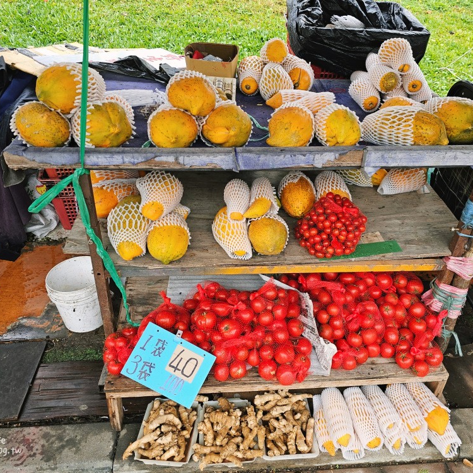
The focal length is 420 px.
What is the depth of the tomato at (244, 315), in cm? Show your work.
Endpoints: (234, 316), (254, 316)
Actual size ~ 12.8 cm
Size in the image = 254 - 234 = 20 px
Depth = focal length * actual size / size in the image = 420 * 12.8 / 20 = 268.8 cm
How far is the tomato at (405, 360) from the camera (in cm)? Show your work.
Endpoints: (395, 359), (414, 359)
Actual size ~ 12.5 cm
Size in the image = 414 - 395 = 19 px
Depth = focal length * actual size / size in the image = 420 * 12.5 / 19 = 276.3 cm
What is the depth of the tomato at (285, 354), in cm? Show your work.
Endpoints: (284, 342), (284, 364)
Actual size ~ 13.3 cm
Size in the image = 364 - 342 = 22 px
Depth = focal length * actual size / size in the image = 420 * 13.3 / 22 = 253.9 cm
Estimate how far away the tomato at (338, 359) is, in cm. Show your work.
Endpoints: (338, 350), (336, 369)
Actual size ~ 12.3 cm
Size in the image = sqrt((338 - 336)**2 + (369 - 350)**2) = 19 px
Depth = focal length * actual size / size in the image = 420 * 12.3 / 19 = 271.9 cm
